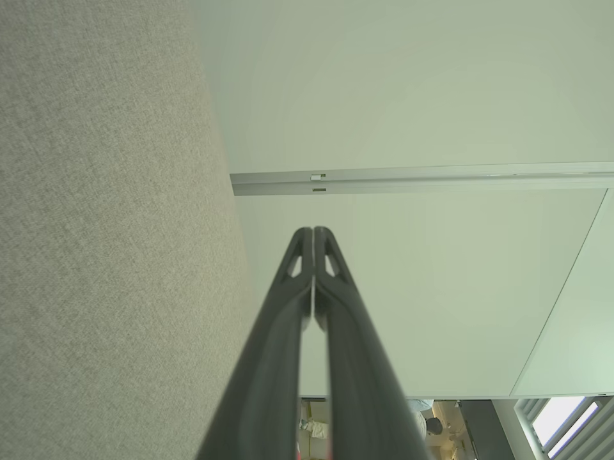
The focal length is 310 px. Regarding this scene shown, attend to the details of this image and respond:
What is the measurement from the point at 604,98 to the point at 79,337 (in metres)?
0.90

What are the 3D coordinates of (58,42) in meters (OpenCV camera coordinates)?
(-0.132, -0.100, 0.157)

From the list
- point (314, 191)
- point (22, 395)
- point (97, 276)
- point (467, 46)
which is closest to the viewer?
point (22, 395)

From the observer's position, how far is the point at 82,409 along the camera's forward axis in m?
0.18

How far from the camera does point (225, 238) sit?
41.1 cm

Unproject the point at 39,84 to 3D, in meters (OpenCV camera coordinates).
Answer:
(-0.133, -0.072, 0.147)

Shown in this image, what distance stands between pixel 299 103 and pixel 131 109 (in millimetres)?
492

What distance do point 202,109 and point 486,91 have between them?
0.55 metres

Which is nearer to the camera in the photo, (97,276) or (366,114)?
(97,276)

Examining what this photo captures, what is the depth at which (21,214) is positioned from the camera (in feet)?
0.46

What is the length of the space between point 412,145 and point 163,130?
558 millimetres

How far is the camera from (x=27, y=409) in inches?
5.70

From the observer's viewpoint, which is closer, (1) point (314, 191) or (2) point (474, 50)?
(2) point (474, 50)

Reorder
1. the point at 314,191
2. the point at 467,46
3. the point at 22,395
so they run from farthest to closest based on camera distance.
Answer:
the point at 314,191 > the point at 467,46 > the point at 22,395

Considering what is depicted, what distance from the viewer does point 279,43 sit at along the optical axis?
1.958 feet

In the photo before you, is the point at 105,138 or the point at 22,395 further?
the point at 105,138

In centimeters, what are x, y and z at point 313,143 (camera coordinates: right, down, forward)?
(1.6, -19.7, 71.3)

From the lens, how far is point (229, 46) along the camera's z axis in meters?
0.61

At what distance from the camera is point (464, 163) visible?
0.70m

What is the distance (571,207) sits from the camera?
0.75m

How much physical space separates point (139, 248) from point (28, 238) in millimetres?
84

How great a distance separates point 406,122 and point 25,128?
25.31 inches

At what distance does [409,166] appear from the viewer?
714 mm
